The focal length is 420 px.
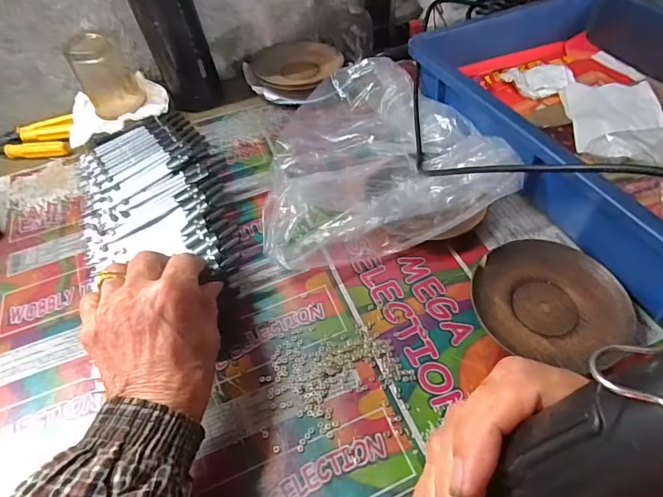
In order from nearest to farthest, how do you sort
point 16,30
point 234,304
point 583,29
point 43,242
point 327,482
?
point 327,482, point 234,304, point 43,242, point 16,30, point 583,29

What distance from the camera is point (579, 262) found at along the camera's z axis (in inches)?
13.36

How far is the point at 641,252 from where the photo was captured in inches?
11.29

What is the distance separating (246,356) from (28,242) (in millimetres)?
267

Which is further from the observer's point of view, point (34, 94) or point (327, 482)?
point (34, 94)

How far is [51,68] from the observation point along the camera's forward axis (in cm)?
50.3

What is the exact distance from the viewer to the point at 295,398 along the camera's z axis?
30.2cm

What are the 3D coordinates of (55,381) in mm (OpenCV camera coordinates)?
(-213, 103, 334)

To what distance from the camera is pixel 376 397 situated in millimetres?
297

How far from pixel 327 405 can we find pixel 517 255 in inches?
7.90

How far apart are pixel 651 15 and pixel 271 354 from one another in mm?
582

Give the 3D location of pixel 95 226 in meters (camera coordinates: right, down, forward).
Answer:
(-0.228, -0.022, 0.416)

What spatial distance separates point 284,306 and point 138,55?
1.289ft

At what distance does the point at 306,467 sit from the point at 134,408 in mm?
116

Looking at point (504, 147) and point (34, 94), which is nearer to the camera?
point (504, 147)

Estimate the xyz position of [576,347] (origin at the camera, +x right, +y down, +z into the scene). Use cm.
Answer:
(18.0, 7.2, 29.8)

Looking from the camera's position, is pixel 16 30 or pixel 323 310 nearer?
pixel 323 310

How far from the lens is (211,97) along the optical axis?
1.760 feet

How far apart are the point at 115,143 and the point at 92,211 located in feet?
0.31

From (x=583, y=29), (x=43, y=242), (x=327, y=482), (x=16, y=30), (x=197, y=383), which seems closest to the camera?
(x=197, y=383)

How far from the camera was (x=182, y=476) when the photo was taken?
0.730 feet

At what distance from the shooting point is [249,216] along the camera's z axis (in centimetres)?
42.1

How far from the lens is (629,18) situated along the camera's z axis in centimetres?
50.6
